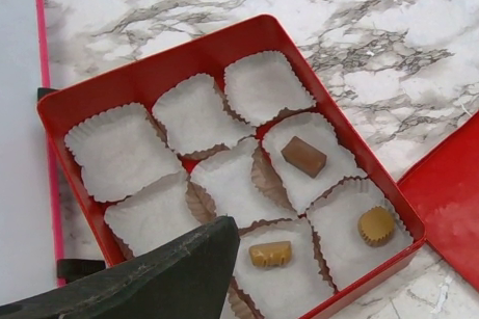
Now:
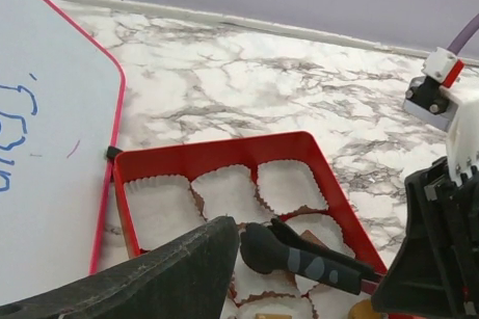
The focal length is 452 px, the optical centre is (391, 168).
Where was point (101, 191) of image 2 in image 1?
[45, 144]
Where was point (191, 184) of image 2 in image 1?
[152, 110]
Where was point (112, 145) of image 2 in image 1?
[44, 86]
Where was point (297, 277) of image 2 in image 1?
[290, 194]
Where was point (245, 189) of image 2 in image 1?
[216, 102]
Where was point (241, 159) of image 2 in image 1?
[201, 67]
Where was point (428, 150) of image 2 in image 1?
out of view
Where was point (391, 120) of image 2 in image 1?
out of view
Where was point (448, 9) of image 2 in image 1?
out of view
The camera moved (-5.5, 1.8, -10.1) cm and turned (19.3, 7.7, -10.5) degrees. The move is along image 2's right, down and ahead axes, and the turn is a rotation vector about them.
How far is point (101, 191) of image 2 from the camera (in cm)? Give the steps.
Match in image 1: (45, 144)
Lens distortion: too large to triangulate
Estimated depth ≈ 40.7 cm
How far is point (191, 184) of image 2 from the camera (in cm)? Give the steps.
Match in image 1: (152, 110)
Lens distortion: small
With the camera's turn undone = (152, 110) rotated by (-19.3, -7.7, 10.5) degrees = (70, 212)
Shift in x = 70 - 191 = -121 px
Pixels from centre = 70 - 391 = -321 px
Depth = (focal length * move right - pixels from centre * move ahead) / shift = (452 * (-5.5) - (-321) * (-10.1)) / (-121) = (-2486 - 3242.1) / (-121) = -5728.1 / (-121) = 47.3 cm
